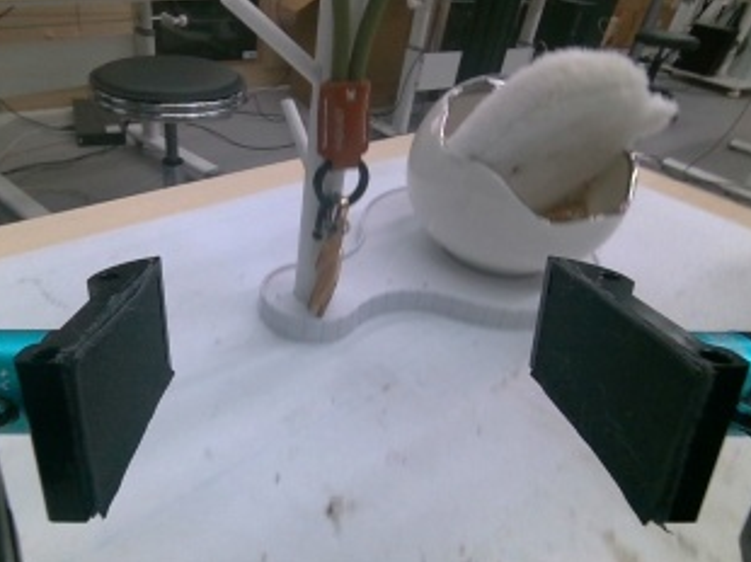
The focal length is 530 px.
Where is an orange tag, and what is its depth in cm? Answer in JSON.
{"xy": [342, 95], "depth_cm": 22.9}
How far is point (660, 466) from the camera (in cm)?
7.4
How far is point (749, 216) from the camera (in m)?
0.503
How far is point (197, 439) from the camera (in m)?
0.232
